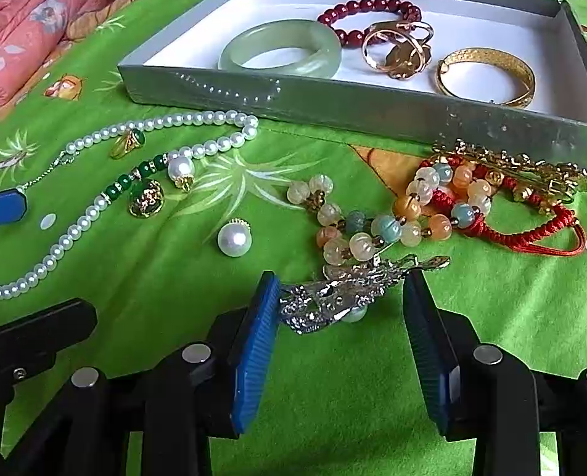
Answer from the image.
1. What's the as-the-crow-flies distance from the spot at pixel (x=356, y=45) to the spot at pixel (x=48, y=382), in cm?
25.9 cm.
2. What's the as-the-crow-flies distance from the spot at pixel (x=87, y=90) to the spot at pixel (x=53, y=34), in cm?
92.2 cm.
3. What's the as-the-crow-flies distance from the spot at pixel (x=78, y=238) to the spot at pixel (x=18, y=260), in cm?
5.0 cm.
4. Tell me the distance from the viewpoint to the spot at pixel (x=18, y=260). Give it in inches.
7.0 in.
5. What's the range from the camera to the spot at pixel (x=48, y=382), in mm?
134 mm.
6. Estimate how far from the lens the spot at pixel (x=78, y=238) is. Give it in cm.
17.8 cm.
